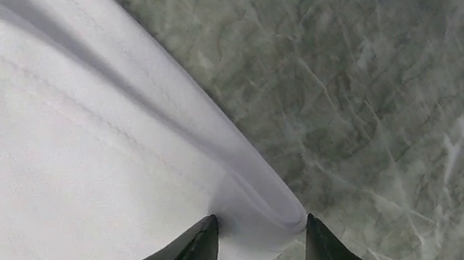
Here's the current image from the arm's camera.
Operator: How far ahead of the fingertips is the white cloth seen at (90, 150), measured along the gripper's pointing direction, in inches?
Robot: 0.5
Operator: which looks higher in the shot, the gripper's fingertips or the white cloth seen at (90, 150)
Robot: the white cloth seen at (90, 150)
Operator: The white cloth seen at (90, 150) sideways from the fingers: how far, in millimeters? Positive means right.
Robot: -59
